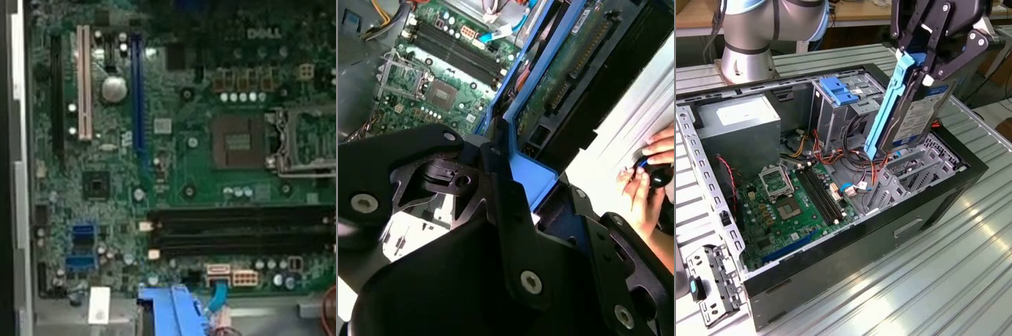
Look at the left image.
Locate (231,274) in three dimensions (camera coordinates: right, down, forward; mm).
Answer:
(48, 81, 449)

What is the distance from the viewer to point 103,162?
45.2 centimetres

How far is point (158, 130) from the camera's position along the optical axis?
17.92 inches

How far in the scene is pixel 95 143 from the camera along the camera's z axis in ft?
1.483

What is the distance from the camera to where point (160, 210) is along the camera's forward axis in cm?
44.6

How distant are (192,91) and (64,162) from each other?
113 millimetres

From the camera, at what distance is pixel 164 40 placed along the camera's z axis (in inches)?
18.11

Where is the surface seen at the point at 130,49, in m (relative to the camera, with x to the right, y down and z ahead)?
(-0.030, -0.090, 0.456)

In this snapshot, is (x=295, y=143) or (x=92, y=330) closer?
(x=92, y=330)

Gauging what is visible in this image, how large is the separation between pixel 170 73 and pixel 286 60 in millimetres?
91

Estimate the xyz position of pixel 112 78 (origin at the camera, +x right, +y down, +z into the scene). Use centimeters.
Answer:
(-4.3, -6.8, 44.9)

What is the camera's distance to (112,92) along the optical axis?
0.449 meters

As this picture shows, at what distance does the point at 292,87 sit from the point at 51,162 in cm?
19.5

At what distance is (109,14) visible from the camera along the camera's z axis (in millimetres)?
457

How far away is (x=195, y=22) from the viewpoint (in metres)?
0.462

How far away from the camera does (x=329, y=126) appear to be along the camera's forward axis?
18.25 inches

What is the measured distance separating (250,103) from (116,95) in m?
0.103

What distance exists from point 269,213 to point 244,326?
0.093 meters

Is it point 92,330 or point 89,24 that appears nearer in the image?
point 92,330

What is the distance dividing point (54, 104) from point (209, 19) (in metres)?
0.136

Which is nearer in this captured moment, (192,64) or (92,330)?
(92,330)
